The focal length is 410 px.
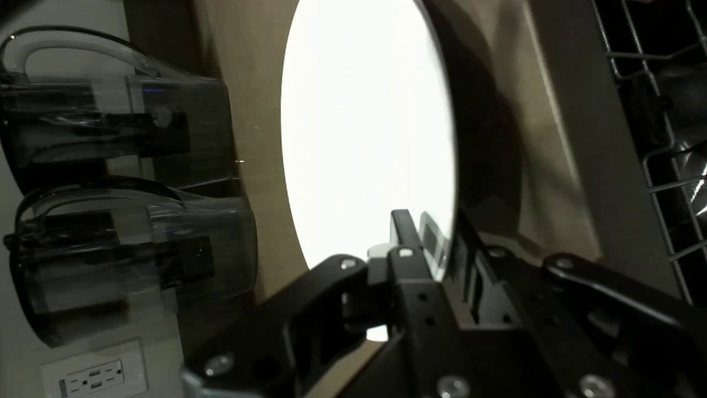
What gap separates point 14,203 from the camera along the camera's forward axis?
0.59 metres

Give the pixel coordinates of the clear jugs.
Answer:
(210,132)

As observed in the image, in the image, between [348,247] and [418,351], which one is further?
[348,247]

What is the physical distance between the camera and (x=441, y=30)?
0.597 feet

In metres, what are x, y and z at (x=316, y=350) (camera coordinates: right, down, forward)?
(-0.011, 0.041, 0.110)

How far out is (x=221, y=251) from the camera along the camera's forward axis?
539 millimetres

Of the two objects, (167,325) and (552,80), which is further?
(167,325)

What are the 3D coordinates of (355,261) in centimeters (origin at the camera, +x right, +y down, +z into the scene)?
(0.0, 1.9, 12.3)

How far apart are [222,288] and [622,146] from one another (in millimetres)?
517

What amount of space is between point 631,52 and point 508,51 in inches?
11.14

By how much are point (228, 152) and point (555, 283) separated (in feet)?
1.80

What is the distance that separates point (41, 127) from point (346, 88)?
1.449 feet

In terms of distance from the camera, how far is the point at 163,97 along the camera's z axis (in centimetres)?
54.6

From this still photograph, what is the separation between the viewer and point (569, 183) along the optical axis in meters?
0.14

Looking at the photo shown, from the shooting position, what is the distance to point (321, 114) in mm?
264

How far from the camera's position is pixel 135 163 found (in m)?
0.56

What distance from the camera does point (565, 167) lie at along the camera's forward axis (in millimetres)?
141

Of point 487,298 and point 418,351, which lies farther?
point 487,298
